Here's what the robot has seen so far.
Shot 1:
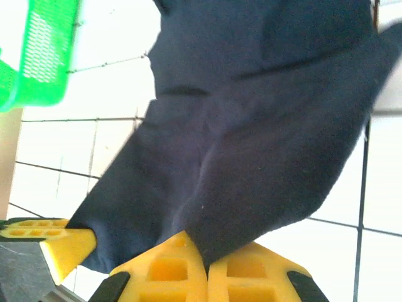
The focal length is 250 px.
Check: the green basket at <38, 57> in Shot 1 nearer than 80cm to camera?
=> Yes.
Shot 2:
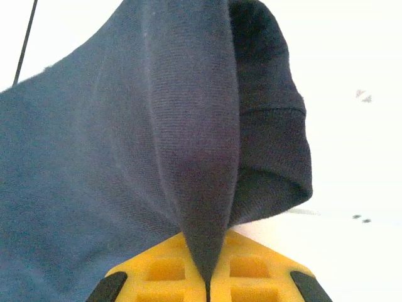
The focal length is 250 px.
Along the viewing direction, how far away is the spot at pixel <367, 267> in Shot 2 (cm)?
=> Approximately 18.6cm.
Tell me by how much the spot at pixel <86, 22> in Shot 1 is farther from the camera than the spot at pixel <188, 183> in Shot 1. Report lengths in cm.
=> Around 19.1cm deeper.
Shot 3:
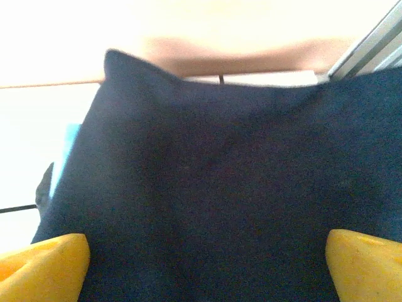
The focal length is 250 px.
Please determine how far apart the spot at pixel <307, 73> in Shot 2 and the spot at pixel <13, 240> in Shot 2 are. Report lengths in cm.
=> Roughly 27.3cm.
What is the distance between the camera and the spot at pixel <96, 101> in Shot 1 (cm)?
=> Looks like 44.3cm.
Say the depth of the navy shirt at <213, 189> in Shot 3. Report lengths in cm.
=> 12.5cm.
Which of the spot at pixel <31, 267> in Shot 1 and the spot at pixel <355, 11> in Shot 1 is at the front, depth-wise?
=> the spot at pixel <31, 267> in Shot 1
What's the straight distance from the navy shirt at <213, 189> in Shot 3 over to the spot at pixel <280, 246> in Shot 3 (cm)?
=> About 4.0cm apart.
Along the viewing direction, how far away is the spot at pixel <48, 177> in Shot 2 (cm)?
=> Its depth is about 19.2cm.
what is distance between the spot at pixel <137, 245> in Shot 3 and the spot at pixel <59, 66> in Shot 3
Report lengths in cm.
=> approx 16.1cm
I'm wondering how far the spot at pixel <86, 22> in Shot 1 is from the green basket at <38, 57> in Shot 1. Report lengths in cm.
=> It's about 12.2cm.
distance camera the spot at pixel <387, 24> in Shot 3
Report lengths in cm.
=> 21.0cm.
